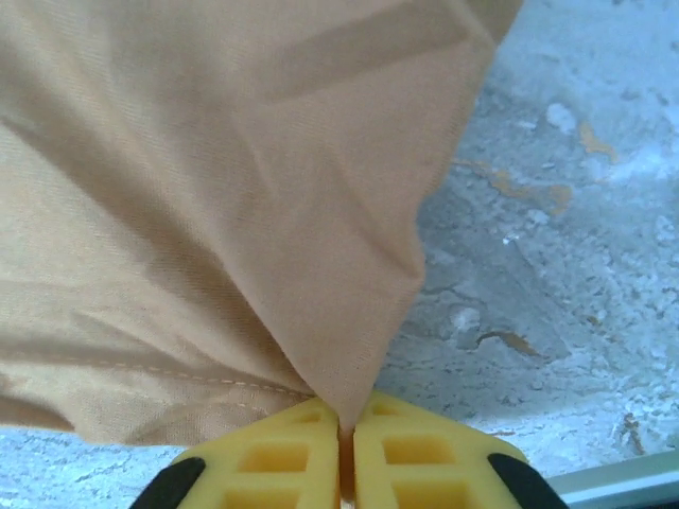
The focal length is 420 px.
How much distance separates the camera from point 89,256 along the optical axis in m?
0.074

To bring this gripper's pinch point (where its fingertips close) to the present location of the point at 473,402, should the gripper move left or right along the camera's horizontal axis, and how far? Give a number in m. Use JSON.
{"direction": "right", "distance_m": 0.029}

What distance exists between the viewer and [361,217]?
0.241ft

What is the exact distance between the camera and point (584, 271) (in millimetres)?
80

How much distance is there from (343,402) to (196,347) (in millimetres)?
32

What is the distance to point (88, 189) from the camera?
2.79 inches

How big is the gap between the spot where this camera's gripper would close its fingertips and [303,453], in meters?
0.025

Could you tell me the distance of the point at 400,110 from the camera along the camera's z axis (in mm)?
68

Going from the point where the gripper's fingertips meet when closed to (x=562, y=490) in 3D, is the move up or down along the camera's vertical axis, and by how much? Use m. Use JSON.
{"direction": "down", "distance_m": 0.025}

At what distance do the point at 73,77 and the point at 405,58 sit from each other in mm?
53

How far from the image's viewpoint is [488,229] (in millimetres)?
76

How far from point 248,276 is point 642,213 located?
0.073 meters

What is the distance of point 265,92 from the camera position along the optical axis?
2.62 inches

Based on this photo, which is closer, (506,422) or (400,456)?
(400,456)

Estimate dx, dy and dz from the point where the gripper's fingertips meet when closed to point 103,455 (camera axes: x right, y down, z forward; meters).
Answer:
(-0.058, 0.013, 0.005)

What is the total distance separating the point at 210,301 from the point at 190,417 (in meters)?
0.031

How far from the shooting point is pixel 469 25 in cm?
6.3

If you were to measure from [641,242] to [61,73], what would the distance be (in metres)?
0.105

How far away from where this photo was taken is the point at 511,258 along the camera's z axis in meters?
0.079

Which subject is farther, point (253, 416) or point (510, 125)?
point (253, 416)

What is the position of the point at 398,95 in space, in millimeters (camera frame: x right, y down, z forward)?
(9, -26, 67)

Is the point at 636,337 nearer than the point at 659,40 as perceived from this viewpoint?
No

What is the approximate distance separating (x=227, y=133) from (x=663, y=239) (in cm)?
8.2

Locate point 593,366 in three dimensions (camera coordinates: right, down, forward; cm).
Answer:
(5.5, 2.4, 8.9)

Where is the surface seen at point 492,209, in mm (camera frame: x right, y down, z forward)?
(27, -8, 75)
